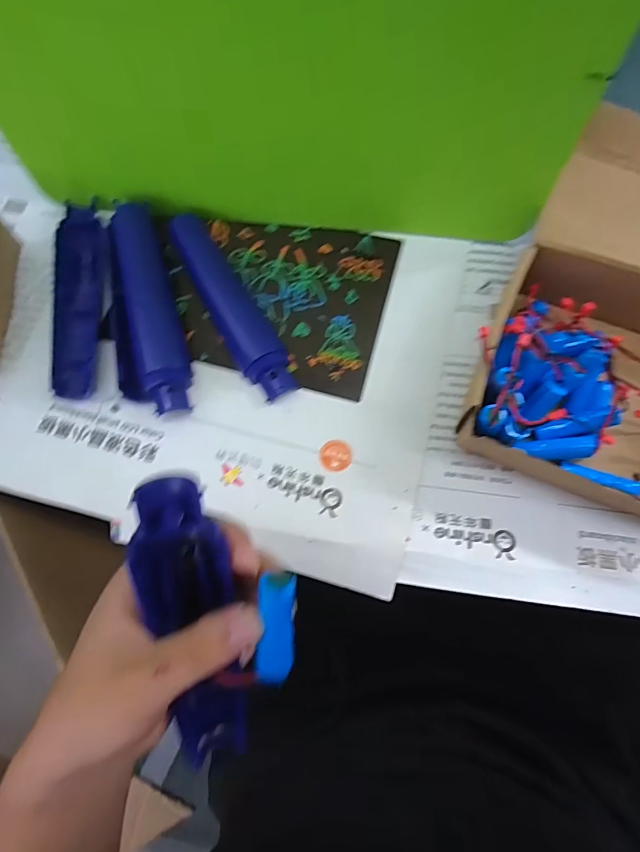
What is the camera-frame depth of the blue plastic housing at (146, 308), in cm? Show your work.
Edge pixels: (130, 203), (171, 413)
True span across the view ≈ 16.1 cm
Span in the image = sqrt((171 - 130)^2 + (413 - 203)^2) = 214 px
Focal length ≈ 440 px
Distance from the camera = focal length * true span / span in the image = 440 * 16.1 / 214 = 33.1 cm
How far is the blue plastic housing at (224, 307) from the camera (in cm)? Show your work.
Edge pixels: (181, 214), (282, 396)
True span across the view ≈ 16.0 cm
Span in the image = sqrt((282 - 181)^2 + (396 - 214)^2) = 208 px
Distance from the camera = focal length * true span / span in the image = 440 * 16.0 / 208 = 33.8 cm
